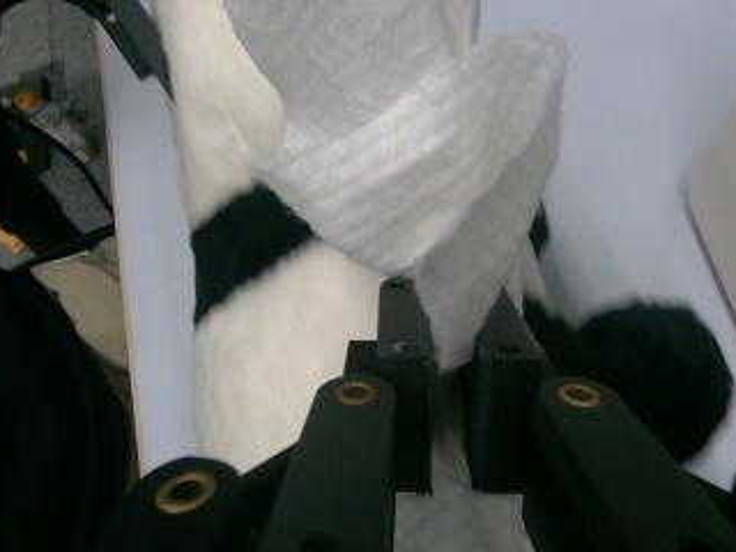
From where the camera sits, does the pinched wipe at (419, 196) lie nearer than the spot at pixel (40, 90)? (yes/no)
yes

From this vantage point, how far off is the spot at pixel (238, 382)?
13.7 centimeters

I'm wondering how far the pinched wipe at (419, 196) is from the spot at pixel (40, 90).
153.3 centimeters

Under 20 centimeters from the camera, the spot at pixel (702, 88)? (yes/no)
no

